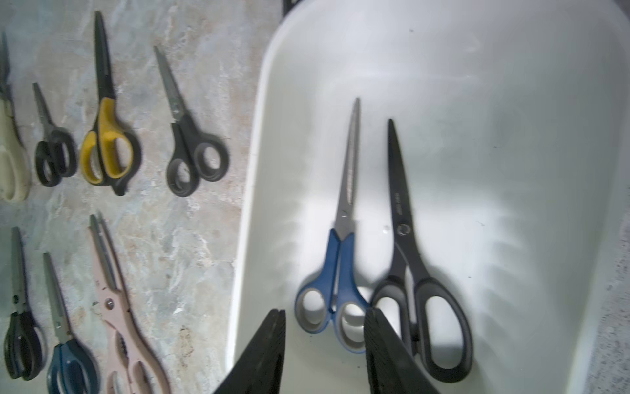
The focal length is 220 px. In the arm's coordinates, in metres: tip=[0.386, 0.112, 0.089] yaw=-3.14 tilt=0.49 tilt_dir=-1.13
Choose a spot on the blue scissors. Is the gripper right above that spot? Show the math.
Blue scissors: at (340, 251)
Going straight down, the gripper lands at: (342, 264)
Error right in the picture ≈ -0.002 m
Error up in the picture ≈ 0.009 m
Picture right, in the arm's axes = (cos(yaw), sin(yaw)) = (cos(-3.14), sin(-3.14)) = (-1.000, -0.002)
Picture up, in the arm's axes = (-sin(yaw), cos(yaw)) = (0.002, -1.000)
Move = error right * picture right + error up * picture up = -0.002 * (-1.000, -0.002) + 0.009 * (0.002, -1.000) = (0.002, -0.009) m
Goal = tip + move = (0.386, 0.112) + (0.002, -0.009) = (0.388, 0.103) m
Length of the move = sqrt(0.002^2 + (-0.009)^2) = 0.009 m
Lined up (within 0.02 m)? 0.009 < 0.02, so yes
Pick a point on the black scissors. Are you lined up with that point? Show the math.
Black scissors: at (193, 142)
Going straight down, the gripper lands at: (342, 264)
Error right in the picture ≈ -0.141 m
Error up in the picture ≈ 0.091 m
Picture right, in the arm's axes = (cos(yaw), sin(yaw)) = (cos(-3.14), sin(-3.14)) = (-1.000, -0.002)
Picture up, in the arm's axes = (-sin(yaw), cos(yaw)) = (0.002, -1.000)
Move = error right * picture right + error up * picture up = -0.141 * (-1.000, -0.002) + 0.091 * (0.002, -1.000) = (0.141, -0.091) m
Goal = tip + move = (0.386, 0.112) + (0.141, -0.091) = (0.527, 0.021) m
Length of the move = sqrt(0.141^2 + (-0.091)^2) = 0.168 m
Lined up (within 0.02 m)? 0.168 >= 0.02, so no
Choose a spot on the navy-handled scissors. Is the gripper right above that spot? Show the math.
Navy-handled scissors: at (71, 368)
Going straight down, the gripper lands at: (342, 264)
Error right in the picture ≈ -0.305 m
Error up in the picture ≈ -0.139 m
Picture right, in the arm's axes = (cos(yaw), sin(yaw)) = (cos(-3.14), sin(-3.14)) = (-1.000, -0.002)
Picture up, in the arm's axes = (-sin(yaw), cos(yaw)) = (0.002, -1.000)
Move = error right * picture right + error up * picture up = -0.305 * (-1.000, -0.002) + (-0.139) * (0.002, -1.000) = (0.305, 0.140) m
Goal = tip + move = (0.386, 0.112) + (0.305, 0.140) = (0.691, 0.252) m
Length of the move = sqrt(0.305^2 + 0.140^2) = 0.336 m
Lined up (within 0.02 m)? 0.336 >= 0.02, so no
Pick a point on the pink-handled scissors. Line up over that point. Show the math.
Pink-handled scissors: at (132, 360)
Going straight down, the gripper lands at: (342, 264)
Error right in the picture ≈ -0.217 m
Error up in the picture ≈ -0.115 m
Picture right, in the arm's axes = (cos(yaw), sin(yaw)) = (cos(-3.14), sin(-3.14)) = (-1.000, -0.002)
Picture up, in the arm's axes = (-sin(yaw), cos(yaw)) = (0.002, -1.000)
Move = error right * picture right + error up * picture up = -0.217 * (-1.000, -0.002) + (-0.115) * (0.002, -1.000) = (0.217, 0.115) m
Goal = tip + move = (0.386, 0.112) + (0.217, 0.115) = (0.603, 0.227) m
Length of the move = sqrt(0.217^2 + 0.115^2) = 0.246 m
Lined up already (within 0.02 m)? 0.246 >= 0.02, so no
